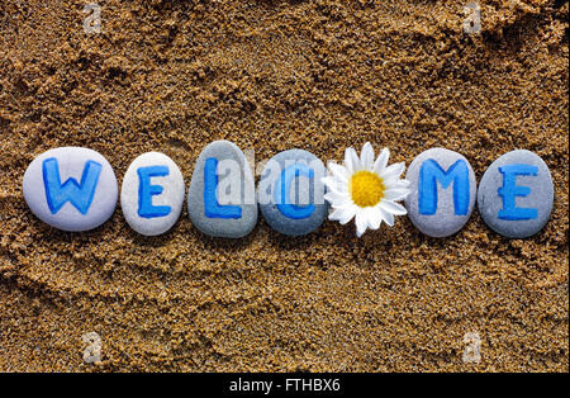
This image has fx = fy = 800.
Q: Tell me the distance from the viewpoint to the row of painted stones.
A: 15.2 inches.
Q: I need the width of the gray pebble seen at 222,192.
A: 1.3 inches.
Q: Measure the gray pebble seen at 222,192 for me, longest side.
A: 1.8 inches.
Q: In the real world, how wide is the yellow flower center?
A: 0.6 inches.
